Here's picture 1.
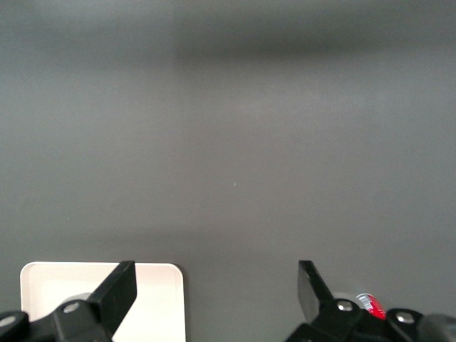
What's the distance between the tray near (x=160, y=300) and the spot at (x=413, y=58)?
0.764 m
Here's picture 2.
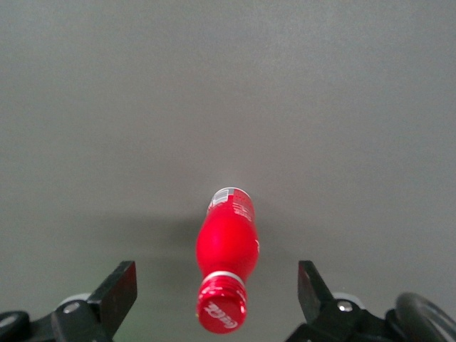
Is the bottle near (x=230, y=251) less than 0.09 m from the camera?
Nope
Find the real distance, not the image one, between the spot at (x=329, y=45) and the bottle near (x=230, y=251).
0.252 m
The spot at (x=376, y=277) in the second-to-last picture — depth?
0.604 m
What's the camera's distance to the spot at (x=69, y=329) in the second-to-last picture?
0.085 m
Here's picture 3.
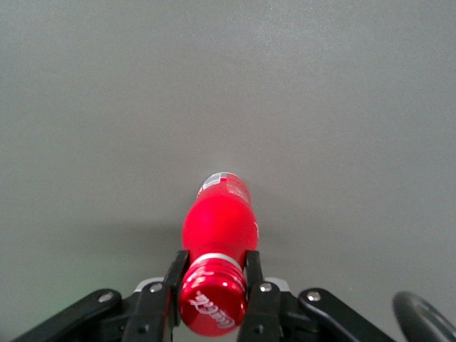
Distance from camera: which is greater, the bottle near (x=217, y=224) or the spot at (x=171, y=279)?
The bottle near (x=217, y=224)
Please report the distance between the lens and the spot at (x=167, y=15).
0.269 m
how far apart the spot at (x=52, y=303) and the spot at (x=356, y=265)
0.351 m
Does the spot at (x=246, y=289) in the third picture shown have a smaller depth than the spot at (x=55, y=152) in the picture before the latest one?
Yep
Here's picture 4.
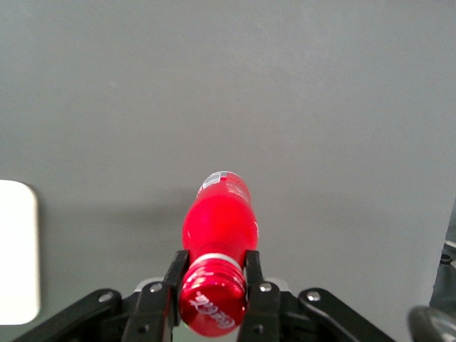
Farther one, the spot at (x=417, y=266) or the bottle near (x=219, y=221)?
The spot at (x=417, y=266)
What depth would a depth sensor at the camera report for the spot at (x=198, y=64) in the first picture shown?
0.588 m
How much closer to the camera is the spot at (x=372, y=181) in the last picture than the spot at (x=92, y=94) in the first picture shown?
0.088 m
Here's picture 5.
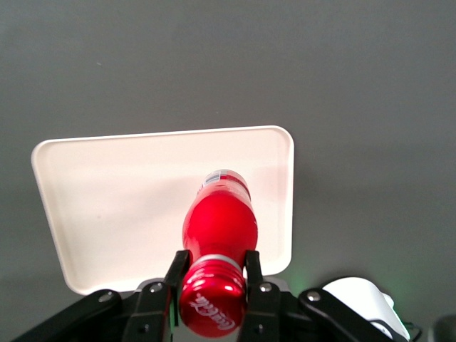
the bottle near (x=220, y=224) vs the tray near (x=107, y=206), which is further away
The tray
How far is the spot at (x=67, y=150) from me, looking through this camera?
0.411 m
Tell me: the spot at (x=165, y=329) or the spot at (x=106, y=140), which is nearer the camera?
The spot at (x=165, y=329)
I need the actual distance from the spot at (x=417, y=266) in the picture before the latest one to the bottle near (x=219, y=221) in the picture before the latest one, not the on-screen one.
0.575 m
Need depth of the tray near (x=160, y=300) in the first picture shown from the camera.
0.627 m
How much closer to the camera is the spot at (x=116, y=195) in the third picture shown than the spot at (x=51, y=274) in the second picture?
0.054 m
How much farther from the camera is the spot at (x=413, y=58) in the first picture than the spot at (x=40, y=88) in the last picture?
0.190 m
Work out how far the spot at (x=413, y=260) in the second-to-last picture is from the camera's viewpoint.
0.555 m
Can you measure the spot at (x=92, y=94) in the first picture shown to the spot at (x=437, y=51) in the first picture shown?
0.739 m
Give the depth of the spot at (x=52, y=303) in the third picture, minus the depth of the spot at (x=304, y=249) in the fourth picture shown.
-0.212 m
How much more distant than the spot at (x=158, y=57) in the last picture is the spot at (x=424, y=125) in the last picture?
0.065 m
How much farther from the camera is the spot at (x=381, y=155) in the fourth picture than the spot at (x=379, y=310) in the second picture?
0.145 m
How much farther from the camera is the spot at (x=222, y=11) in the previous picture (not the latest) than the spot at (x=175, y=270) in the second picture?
0.086 m
